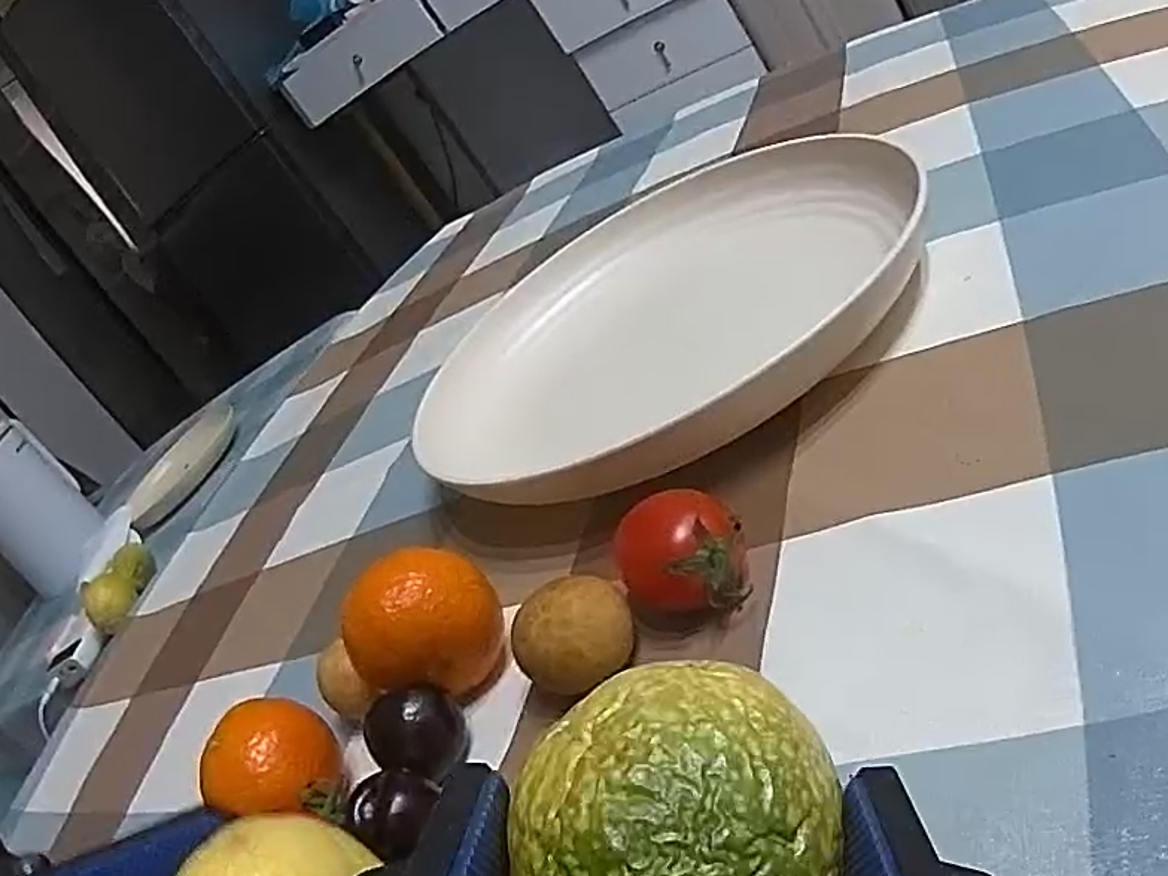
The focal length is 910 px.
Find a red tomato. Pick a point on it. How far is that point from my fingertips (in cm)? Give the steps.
Where the fingertips would meet: pixel (678, 821), depth ≈ 12.9 cm
Red tomato: pixel (675, 544), depth ≈ 19.8 cm
Forward = object depth - fingertip depth = 19.8 - 12.9 = 6.9 cm
Right of the fingertips ≈ 0.0 cm
Down from the fingertips ≈ -4.2 cm
Distance = √(forward² + right² + down²) = √(6.9² + 0.0² + (-4.2)²) = 8.1 cm
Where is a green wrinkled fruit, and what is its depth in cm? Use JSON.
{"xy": [675, 814], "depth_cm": 10.1}
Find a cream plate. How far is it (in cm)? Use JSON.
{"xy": [733, 282], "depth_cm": 32.6}
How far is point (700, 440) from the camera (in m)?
0.232
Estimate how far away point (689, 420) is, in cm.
22.6
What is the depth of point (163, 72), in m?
1.750
